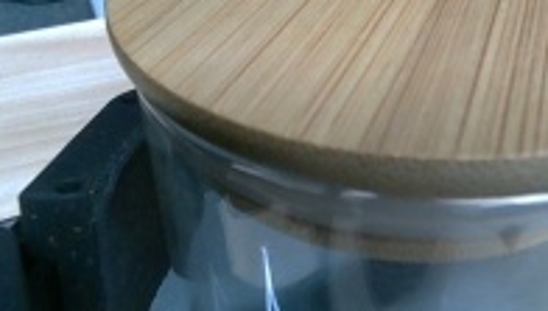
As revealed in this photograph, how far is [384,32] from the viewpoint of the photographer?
0.07 m

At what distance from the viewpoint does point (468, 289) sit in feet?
0.21

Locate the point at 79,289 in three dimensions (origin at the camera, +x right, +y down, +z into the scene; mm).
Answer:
(-23, 15, 75)

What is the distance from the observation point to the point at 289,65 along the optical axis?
6.2 centimetres

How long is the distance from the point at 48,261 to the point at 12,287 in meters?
0.01

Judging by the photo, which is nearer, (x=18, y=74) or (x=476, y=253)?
(x=476, y=253)

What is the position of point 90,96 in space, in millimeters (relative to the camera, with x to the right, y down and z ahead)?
(-93, -31, 317)

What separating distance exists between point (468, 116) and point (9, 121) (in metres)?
0.29

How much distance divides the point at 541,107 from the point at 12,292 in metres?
0.05

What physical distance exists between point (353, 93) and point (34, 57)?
0.32 m

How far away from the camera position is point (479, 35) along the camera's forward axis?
0.214 feet

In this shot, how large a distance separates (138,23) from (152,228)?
0.101 feet

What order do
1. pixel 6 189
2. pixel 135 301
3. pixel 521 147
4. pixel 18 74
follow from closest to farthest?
pixel 521 147 < pixel 135 301 < pixel 6 189 < pixel 18 74

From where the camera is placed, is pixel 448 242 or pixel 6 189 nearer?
pixel 448 242

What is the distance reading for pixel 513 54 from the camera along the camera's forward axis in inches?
2.45

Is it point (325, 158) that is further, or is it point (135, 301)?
point (135, 301)

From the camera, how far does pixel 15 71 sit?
0.33 metres

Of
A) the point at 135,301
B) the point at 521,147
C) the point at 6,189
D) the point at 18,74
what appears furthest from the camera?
the point at 18,74

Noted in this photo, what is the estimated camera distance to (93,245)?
7.3 cm

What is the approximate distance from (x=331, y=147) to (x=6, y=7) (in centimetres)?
202.8

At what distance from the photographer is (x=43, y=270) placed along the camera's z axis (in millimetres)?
73

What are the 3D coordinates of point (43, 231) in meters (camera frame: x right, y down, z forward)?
(-0.026, 0.008, 0.072)

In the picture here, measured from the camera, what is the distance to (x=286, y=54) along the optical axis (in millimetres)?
64
